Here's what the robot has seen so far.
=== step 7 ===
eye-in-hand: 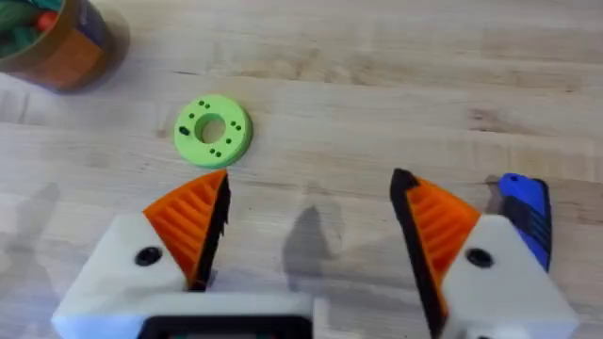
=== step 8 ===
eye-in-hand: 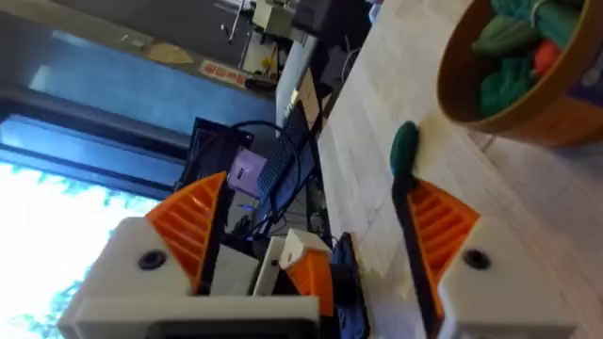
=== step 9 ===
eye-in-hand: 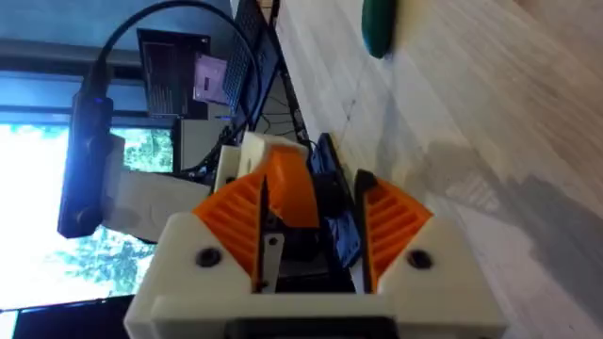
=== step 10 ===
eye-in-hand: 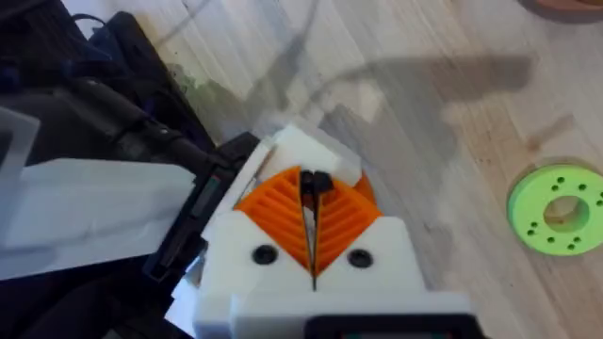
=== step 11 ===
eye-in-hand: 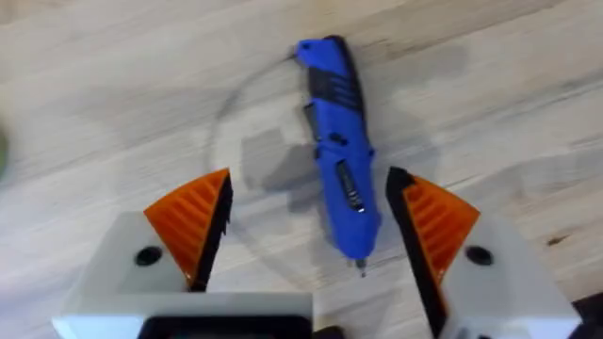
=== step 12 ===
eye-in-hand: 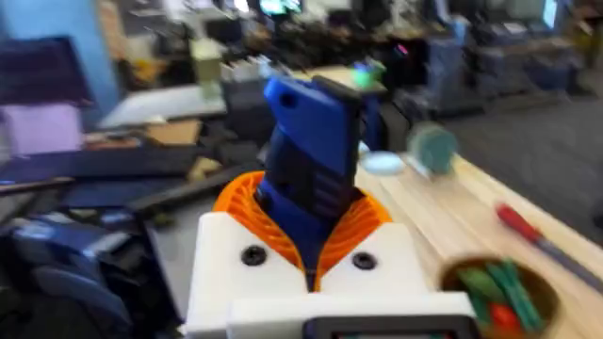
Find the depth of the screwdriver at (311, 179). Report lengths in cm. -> 14.8 centimeters.
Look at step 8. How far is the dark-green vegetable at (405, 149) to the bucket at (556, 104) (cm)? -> 27.9 centimeters.
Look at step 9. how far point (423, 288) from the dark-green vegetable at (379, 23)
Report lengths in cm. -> 30.9 centimeters.
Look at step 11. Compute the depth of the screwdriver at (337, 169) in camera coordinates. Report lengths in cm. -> 29.8 centimeters.
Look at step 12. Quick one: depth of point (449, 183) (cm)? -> 87.3 centimeters.
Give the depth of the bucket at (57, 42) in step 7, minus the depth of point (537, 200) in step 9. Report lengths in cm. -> 15.4 centimeters.
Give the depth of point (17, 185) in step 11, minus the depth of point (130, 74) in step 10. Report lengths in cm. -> -6.9 centimeters.
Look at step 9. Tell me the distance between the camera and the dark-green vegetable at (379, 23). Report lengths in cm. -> 36.1 centimeters.
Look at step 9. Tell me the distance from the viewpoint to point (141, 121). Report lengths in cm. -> 329.8 centimeters.
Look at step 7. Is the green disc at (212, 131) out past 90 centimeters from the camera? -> Nope.
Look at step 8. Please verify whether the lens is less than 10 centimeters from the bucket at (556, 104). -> Nope.
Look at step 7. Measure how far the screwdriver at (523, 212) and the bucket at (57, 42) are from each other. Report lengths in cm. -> 51.1 centimeters.
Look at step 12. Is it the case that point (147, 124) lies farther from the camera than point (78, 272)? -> Yep.
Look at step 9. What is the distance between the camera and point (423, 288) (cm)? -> 12.2 centimeters.
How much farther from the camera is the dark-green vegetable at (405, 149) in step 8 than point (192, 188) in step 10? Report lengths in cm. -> 29.9 centimeters.
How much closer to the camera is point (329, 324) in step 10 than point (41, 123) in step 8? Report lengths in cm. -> 311.0 centimeters.
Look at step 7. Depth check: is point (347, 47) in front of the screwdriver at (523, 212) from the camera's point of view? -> Nope.
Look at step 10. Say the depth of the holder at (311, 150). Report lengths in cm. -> 19.4 centimeters.
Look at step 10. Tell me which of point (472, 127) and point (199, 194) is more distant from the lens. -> Point (472, 127).
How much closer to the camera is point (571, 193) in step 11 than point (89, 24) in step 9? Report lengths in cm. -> 245.2 centimeters.
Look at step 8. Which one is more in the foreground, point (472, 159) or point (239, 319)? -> Point (239, 319).
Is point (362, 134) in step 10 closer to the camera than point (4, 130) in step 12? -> Yep.
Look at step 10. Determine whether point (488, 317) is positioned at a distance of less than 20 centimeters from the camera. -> Nope.
